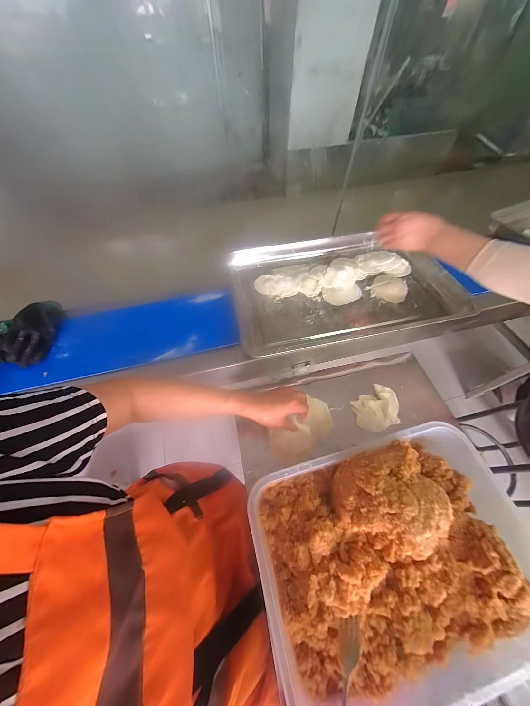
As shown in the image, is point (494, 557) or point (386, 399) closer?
point (494, 557)

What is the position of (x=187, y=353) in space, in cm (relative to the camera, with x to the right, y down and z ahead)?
(-18.8, 0.1, 55.5)

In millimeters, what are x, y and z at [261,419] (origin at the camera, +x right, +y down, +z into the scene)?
(-7, 119, 406)

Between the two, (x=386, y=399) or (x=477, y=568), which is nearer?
(x=477, y=568)

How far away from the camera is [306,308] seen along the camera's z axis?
0.610 metres

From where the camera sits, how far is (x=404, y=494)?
287 millimetres

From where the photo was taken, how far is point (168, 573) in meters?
0.243

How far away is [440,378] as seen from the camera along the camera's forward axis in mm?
1388

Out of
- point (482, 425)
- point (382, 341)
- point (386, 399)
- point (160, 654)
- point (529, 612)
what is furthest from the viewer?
point (482, 425)

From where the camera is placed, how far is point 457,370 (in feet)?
4.396

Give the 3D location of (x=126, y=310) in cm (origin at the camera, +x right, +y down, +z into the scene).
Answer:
(-37.8, -11.6, 62.0)

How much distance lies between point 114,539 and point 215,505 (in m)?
0.275

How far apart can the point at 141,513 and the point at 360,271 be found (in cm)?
73.7

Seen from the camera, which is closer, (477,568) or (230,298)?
(477,568)

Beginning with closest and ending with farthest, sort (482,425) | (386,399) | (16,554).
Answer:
(16,554) < (386,399) < (482,425)

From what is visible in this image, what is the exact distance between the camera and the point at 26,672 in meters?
0.134

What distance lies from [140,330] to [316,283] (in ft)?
1.648

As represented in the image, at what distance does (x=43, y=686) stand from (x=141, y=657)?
0.088 meters

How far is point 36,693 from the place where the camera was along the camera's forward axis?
0.132 meters

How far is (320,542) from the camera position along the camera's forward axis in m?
0.315

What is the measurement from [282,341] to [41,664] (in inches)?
19.72

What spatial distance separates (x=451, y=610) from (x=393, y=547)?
0.098 meters

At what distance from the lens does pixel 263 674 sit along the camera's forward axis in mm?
364
